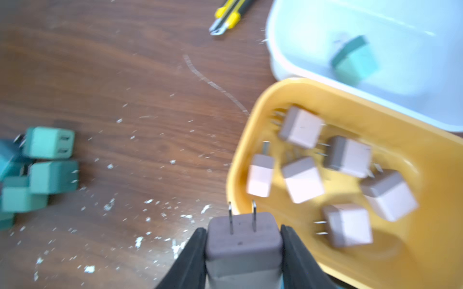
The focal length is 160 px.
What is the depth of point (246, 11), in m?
0.270
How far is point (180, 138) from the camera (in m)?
0.255
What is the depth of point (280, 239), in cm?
7.6
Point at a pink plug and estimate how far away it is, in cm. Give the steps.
Position in the image: (243, 250)
Edge pixels: (205, 244), (282, 244)
Span in the image = 282 - 205 = 77 px
Physical span: about 3.6 cm
Distance = focal length * physical span / span in the image = 160 * 3.6 / 77 = 7.5 cm
